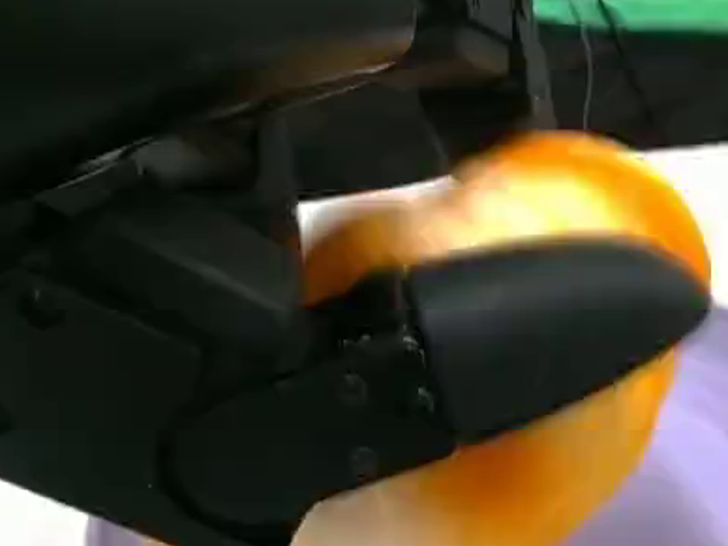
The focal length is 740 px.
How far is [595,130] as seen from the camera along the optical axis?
2.462 feet

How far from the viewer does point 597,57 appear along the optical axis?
2.372 feet

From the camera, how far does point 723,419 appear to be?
0.685 ft

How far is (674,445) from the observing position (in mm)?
207

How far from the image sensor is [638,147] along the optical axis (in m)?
0.759

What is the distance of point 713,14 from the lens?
2.335ft

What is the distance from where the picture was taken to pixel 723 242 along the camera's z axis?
0.356 metres
